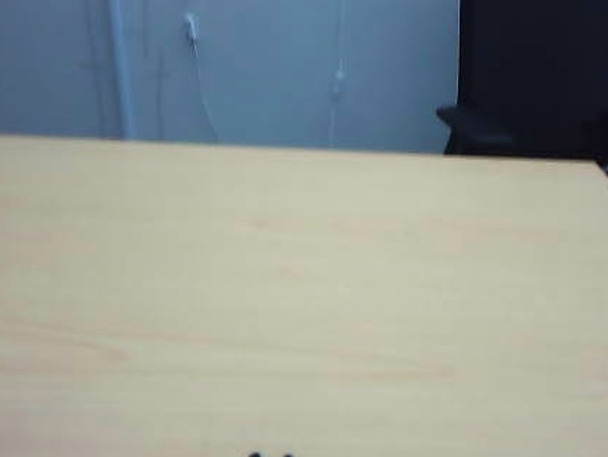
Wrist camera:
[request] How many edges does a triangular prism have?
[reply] Nine edges
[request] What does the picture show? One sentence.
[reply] A bare, light wood-grain tabletop with a black chair behind it and a bluish-grey wall with thin white cords in the background.
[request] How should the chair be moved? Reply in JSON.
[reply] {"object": "black chair", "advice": "Hold it firmly by the backrest and roll or slide it slowly away from the table, keeping clear of the cords by the wall."}
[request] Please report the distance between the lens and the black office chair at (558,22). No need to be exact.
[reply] Looks like 57 in.
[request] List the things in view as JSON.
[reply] ["light wood-grain table", "black chair", "bluish-grey wall", "thin white cords", "pale vertical pipe or strip", "two small dark tips at the bottom edge"]
